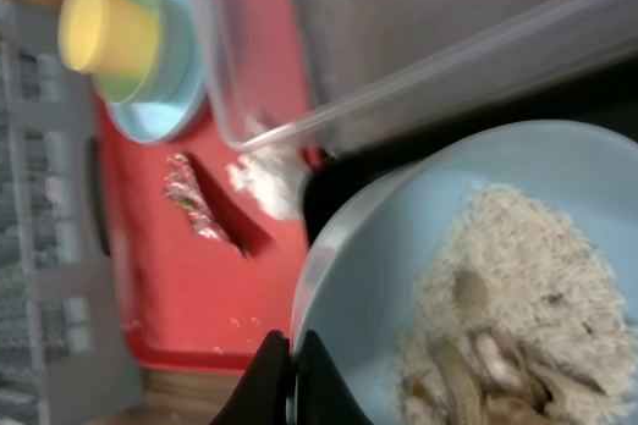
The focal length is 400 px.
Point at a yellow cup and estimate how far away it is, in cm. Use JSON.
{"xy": [109, 28], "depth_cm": 31.4}
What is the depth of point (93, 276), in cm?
43.6
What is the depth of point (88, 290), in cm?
42.8
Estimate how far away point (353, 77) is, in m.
0.28
